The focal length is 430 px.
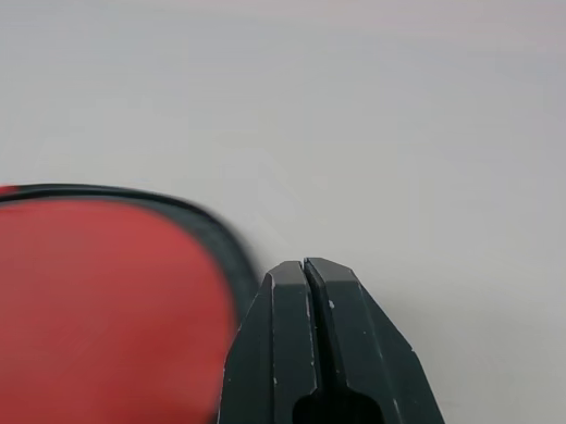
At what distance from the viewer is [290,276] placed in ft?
0.268

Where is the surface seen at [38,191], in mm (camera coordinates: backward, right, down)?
(-185, -109, -9)

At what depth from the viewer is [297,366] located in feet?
0.205

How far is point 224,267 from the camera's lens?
0.159 metres

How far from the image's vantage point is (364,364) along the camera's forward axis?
0.063 meters

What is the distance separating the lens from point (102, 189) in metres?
0.187

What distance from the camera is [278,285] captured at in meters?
0.077

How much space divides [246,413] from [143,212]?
134 millimetres

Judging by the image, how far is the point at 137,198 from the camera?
0.185 metres

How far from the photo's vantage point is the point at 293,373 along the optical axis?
0.062 meters

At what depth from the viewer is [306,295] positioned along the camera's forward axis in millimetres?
76

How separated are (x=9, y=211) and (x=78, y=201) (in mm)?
30

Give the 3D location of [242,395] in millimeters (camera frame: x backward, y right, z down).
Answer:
(-59, -6, 26)

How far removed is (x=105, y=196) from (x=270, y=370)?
0.147 meters

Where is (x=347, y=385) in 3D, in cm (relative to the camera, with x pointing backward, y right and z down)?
(-6.0, 0.9, 2.5)
